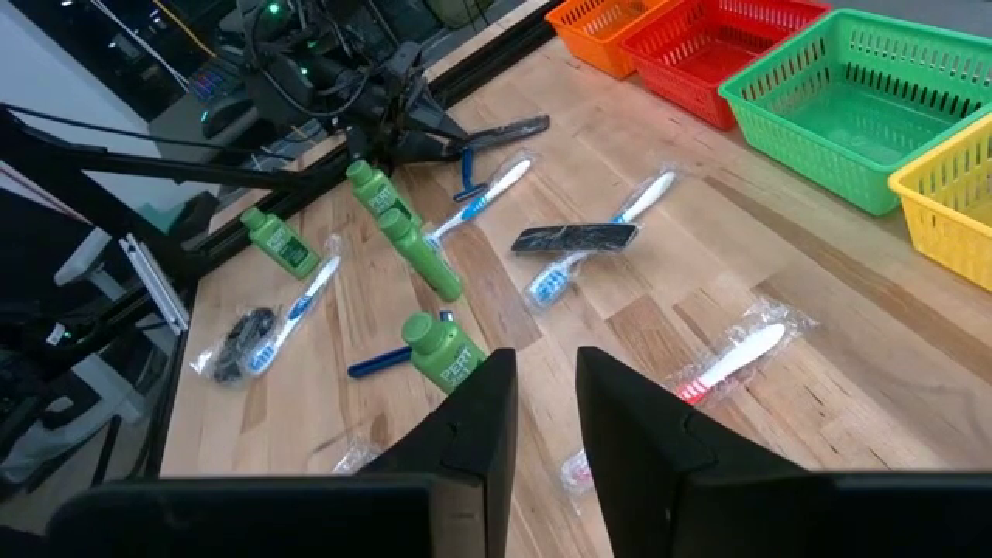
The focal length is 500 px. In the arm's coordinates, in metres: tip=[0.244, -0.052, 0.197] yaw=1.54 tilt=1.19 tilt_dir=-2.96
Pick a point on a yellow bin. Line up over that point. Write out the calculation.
Yellow bin: pixel (941, 185)
Where the gripper would land: below the picture
Offset right in the picture ~ 0.175 m
Offset up in the picture ~ 0.171 m
Picture right, in the arm's axes = (cos(yaw), sin(yaw)) = (cos(1.54), sin(1.54)) = (0.031, 1.000)
Picture up, in the arm's axes = (-sin(yaw), cos(yaw)) = (-1.000, 0.031)
Move = offset right * picture right + offset up * picture up = 0.175 * (0.031, 1.000) + 0.171 * (-1.000, 0.031) = (-0.166, 0.180) m
New position = tip + move = (0.244, -0.052) + (-0.166, 0.180) = (0.078, 0.128) m
Length of the move = sqrt((-0.166)**2 + 0.180**2) = 0.245 m
Lined up already (within 0.02 m)? 0.245 >= 0.02, so no
